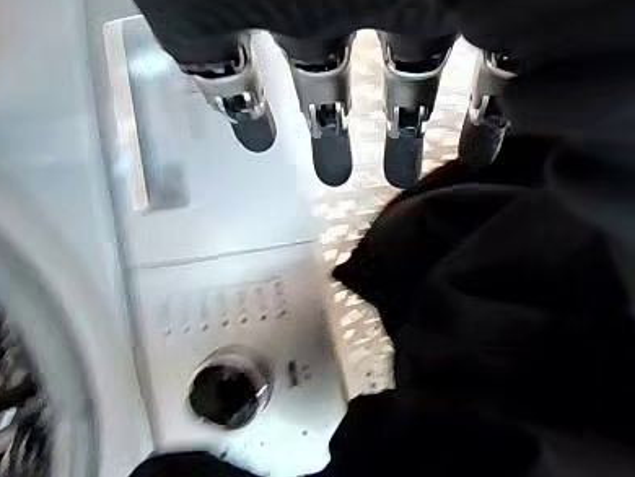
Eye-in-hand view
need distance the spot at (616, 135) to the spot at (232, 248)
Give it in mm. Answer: around 290 millimeters
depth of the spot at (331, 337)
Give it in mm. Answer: around 329 millimeters
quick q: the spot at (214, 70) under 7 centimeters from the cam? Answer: no
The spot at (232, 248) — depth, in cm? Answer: around 33.7 centimeters
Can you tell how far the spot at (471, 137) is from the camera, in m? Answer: around 0.153 meters
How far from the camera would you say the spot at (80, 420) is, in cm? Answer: around 38.7 centimeters
